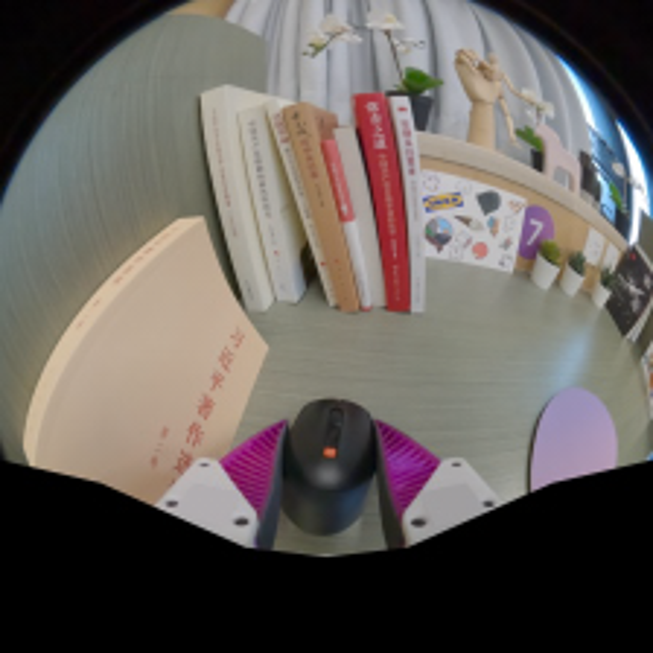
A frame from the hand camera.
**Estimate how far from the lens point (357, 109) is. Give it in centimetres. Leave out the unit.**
15.5

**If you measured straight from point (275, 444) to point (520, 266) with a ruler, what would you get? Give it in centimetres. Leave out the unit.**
52.9

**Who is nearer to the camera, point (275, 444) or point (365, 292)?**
point (275, 444)

